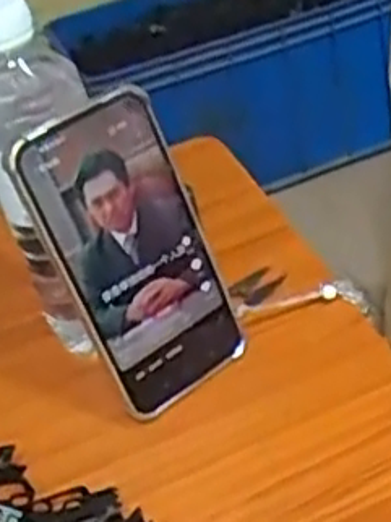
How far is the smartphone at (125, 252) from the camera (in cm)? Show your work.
Opposite edges: (68, 115), (199, 385)
Physical span across the line of sight: about 15.8 cm
Span in the image = sqrt((199 - 68)^2 + (385 - 115)^2) = 300 px
Focal length: about 930 px
Distance = focal length * physical span / span in the image = 930 * 15.8 / 300 = 49.0 cm
